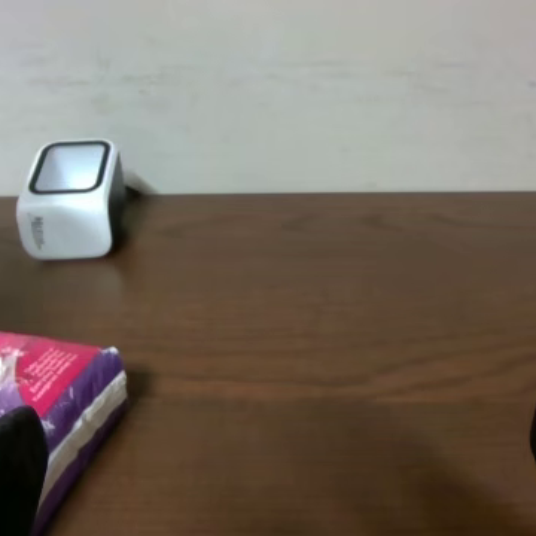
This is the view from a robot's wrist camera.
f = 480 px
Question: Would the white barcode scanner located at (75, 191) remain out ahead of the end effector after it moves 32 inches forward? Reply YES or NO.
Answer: NO.

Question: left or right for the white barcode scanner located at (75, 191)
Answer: left

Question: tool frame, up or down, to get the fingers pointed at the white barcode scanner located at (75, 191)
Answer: Down.

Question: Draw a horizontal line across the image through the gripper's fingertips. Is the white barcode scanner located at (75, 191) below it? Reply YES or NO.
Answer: NO.

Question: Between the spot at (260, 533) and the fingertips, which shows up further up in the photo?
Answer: The fingertips.

